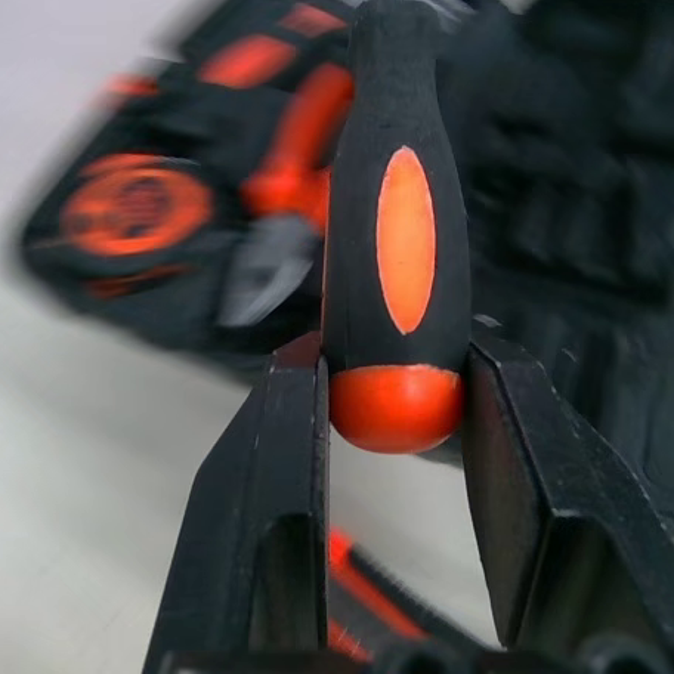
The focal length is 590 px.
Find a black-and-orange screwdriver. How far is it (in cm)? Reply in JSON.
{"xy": [396, 283], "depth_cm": 8.7}
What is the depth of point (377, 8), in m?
0.11
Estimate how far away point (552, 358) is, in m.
0.19
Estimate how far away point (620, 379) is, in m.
0.18
